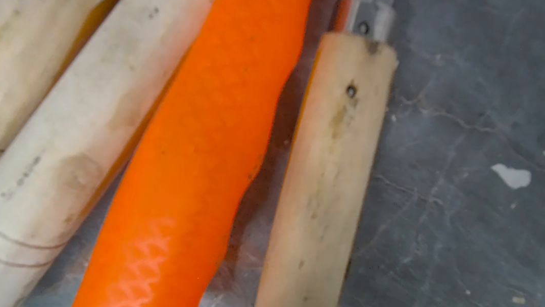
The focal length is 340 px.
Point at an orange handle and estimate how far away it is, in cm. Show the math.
Location: (159, 251)
Endpoints: (161, 104), (267, 143)
Size in pixels = sqrt((267 - 161)^2 + (143 - 104)^2) = 113 px
Physical size ≈ 2.5 cm
Depth = focal length * physical size / size in pixels = 340 * 2.5 / 113 = 7.5 cm
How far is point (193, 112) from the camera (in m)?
0.077
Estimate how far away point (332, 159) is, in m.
0.083
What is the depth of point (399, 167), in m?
0.103
